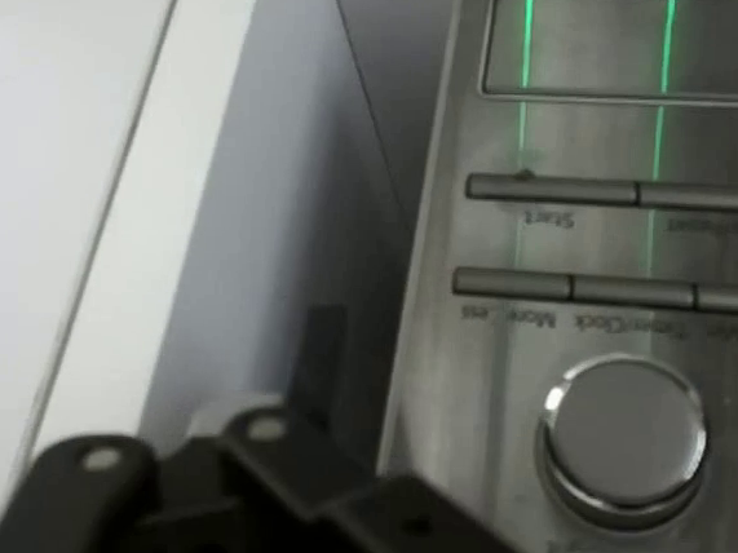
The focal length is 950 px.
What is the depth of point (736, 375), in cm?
17.5
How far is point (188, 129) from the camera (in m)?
0.205
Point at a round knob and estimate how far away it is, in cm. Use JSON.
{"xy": [623, 423], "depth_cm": 16.0}
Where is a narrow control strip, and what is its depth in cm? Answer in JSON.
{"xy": [496, 186], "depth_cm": 20.1}
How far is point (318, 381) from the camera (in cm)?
13.1
